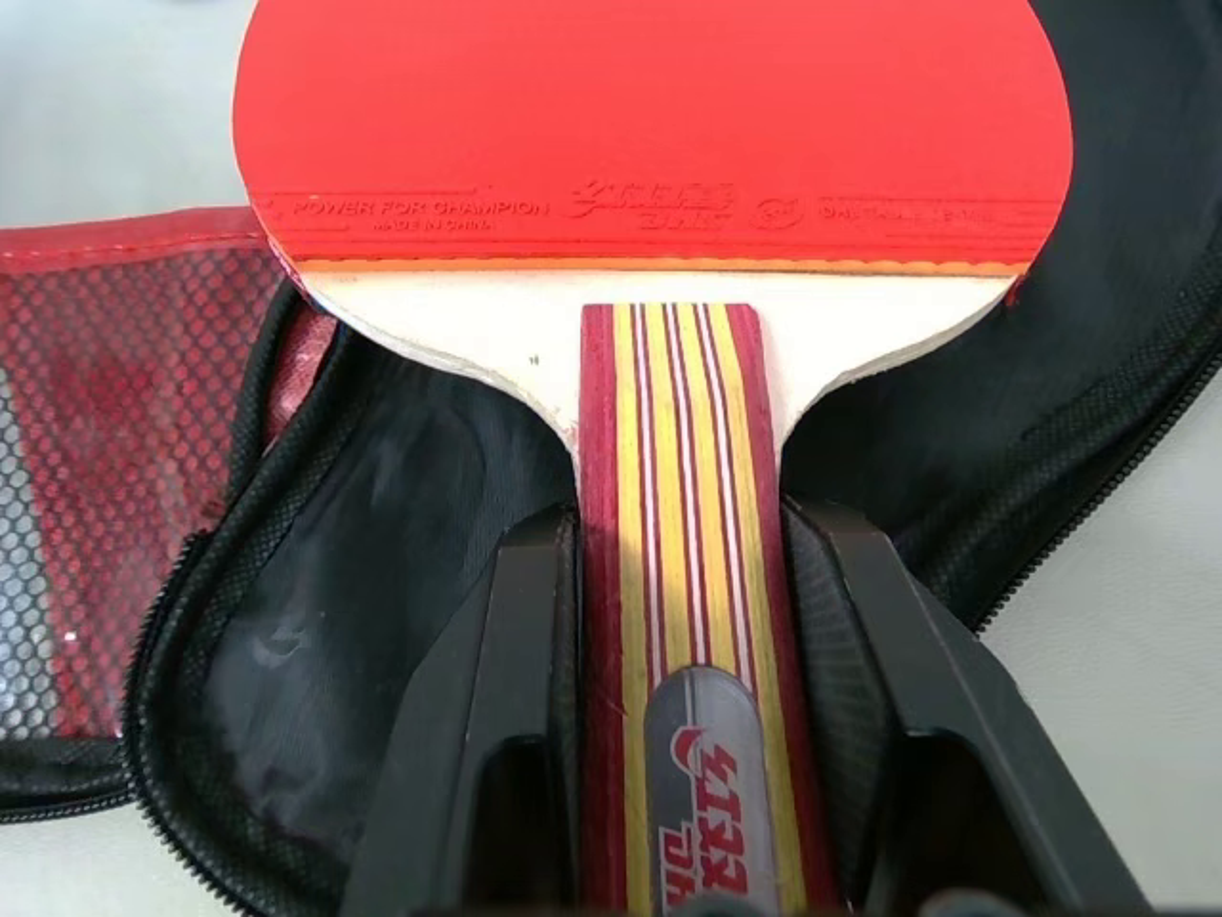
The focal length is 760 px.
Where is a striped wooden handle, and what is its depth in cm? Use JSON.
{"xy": [680, 574], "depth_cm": 8.1}
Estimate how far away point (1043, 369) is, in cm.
14.3
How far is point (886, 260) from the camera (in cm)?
11.4
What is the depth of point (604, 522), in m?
0.086
